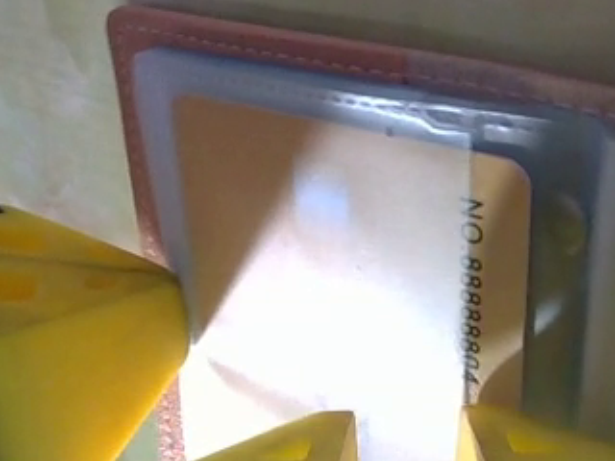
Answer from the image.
Point 195,8 is further than point 531,267 by how much, in centimetres? -> 2.8 centimetres
How far back from the lens is point 393,185, in centimetres? -> 9.2 centimetres
Is point 43,273 in front of point 10,89, as seen from the camera? (yes/no) -> yes
Would you say point 462,448 lies more than 20 centimetres from where the camera is? (yes/no) -> no
